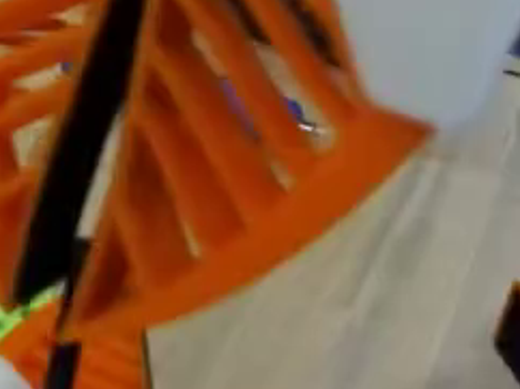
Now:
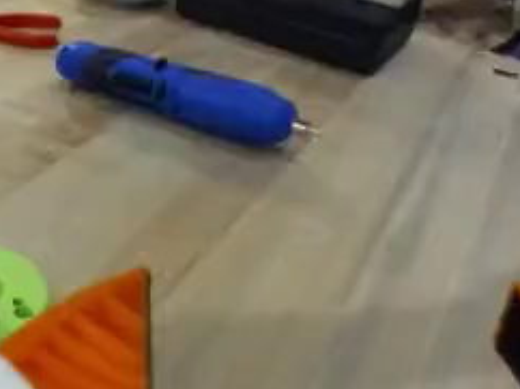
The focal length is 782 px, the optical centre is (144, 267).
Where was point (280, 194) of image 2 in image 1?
hidden
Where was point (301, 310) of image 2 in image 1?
[307, 311]
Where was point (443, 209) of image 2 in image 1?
[450, 209]
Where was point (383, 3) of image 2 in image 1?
hidden
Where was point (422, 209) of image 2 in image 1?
[428, 209]
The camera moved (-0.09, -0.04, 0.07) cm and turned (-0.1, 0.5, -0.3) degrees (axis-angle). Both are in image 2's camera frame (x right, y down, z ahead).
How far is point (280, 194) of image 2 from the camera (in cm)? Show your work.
Same point in image 1: hidden, so can't triangulate
Depth: about 56.9 cm
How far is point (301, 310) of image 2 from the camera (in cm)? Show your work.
Same point in image 1: (307, 311)
Lens distortion: small
With the camera's turn undone = (307, 311) rotated by (0.1, -0.5, 0.3) degrees = (300, 310)
Shift in x = 300 - 301 = -1 px, too small to triangulate
Depth: about 46.1 cm
